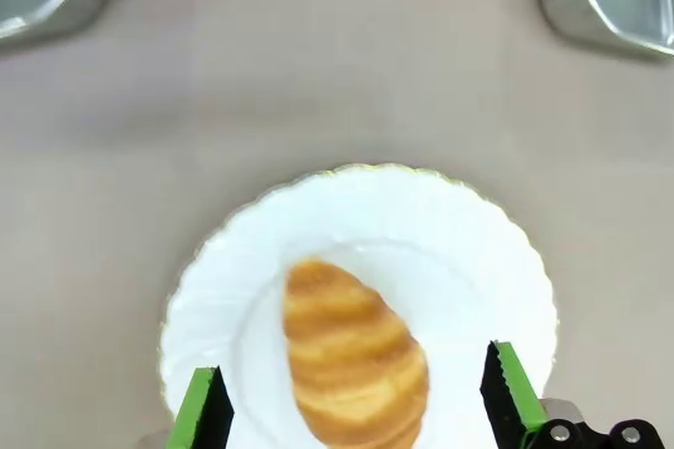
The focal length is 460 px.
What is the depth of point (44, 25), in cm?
16.2
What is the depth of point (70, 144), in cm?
21.0
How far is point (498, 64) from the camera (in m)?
0.218
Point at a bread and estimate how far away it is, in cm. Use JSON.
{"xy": [357, 366], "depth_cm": 20.5}
